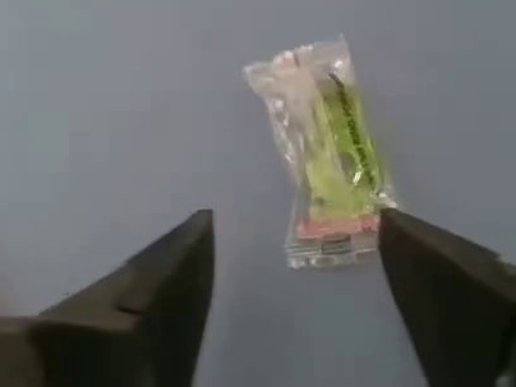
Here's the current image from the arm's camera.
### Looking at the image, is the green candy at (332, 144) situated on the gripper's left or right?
right

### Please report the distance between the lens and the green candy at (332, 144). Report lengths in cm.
14.1

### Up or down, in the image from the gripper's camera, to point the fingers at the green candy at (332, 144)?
up

